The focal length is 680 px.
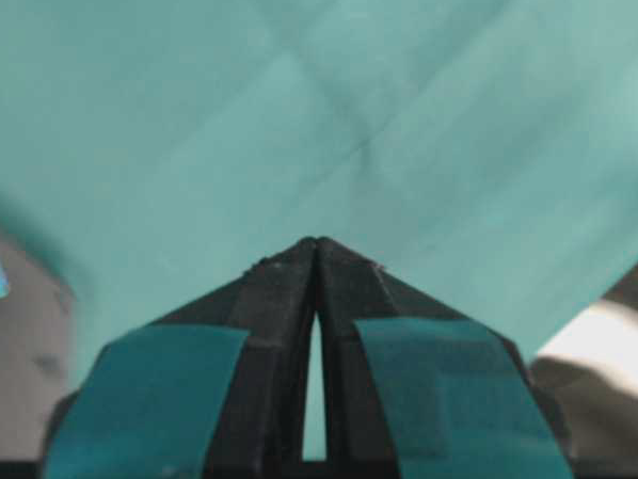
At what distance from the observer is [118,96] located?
36.6 cm

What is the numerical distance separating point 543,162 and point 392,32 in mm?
152

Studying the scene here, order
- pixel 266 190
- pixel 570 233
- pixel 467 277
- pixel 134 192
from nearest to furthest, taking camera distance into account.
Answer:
pixel 467 277 < pixel 134 192 < pixel 266 190 < pixel 570 233

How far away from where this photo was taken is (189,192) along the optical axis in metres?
0.40

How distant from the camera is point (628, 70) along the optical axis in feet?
1.60

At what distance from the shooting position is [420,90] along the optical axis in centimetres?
43.2

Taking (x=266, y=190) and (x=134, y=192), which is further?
(x=266, y=190)

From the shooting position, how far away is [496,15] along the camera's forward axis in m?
0.44

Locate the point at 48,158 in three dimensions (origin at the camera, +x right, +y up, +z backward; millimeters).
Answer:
(-146, 44, -362)

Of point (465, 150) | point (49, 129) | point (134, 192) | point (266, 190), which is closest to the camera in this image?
point (49, 129)

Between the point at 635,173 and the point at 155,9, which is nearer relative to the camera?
the point at 155,9

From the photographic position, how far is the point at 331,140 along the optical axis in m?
0.42

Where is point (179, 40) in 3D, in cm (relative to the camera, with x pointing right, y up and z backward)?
(-7.6, 10.9, -36.9)

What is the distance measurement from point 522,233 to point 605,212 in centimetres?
7.6

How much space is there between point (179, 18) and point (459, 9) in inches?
6.93

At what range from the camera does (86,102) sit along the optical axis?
361mm

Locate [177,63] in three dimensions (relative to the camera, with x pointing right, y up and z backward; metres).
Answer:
(-0.078, 0.097, -0.372)

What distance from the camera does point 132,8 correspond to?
35.6 cm

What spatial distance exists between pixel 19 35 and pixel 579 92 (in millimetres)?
362

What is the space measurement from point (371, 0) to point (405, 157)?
0.10 metres

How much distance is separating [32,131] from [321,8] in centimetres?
17.6

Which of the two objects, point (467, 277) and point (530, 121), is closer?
point (467, 277)

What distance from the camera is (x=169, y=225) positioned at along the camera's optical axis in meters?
0.40
